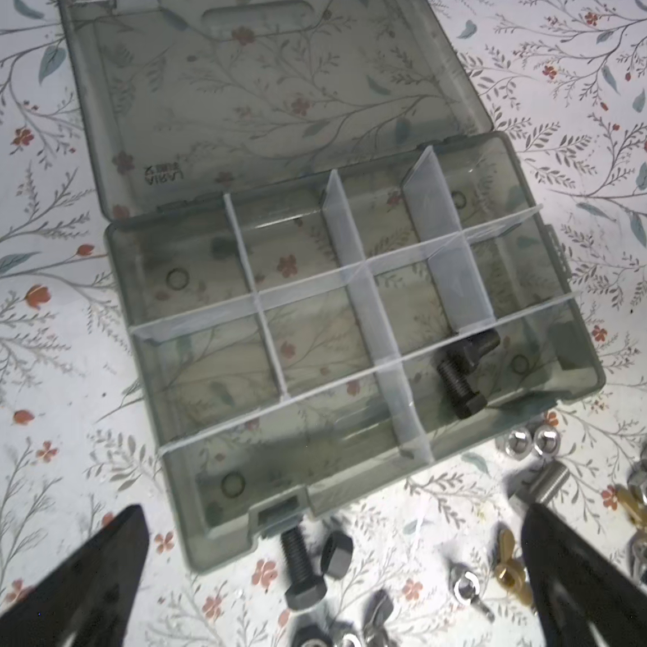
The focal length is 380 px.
If the photo were rotated 90 degrees clockwise, which would be further left: the black nut seen at x=335, y=561 or the lid?
the black nut
Tearing strips off a print of this image starting at its bottom, which of the black nut seen at x=335, y=561 or the lid is torn away first?
the black nut
